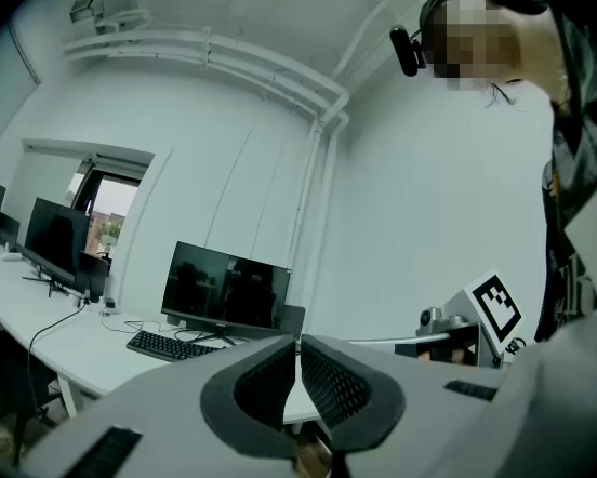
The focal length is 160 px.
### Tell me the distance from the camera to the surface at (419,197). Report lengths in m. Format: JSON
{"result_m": 0.81}

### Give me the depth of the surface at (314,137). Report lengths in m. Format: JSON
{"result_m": 1.44}

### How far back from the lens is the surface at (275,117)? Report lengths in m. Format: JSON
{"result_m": 1.40}

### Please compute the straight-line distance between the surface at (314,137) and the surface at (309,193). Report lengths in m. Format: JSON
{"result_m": 0.60}

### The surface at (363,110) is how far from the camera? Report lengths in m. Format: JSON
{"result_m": 1.55}

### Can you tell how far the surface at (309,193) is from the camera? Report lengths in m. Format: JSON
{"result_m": 1.32}

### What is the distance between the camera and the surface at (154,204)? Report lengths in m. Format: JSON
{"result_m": 0.86}

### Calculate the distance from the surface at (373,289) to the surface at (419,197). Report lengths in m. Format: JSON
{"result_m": 0.59}

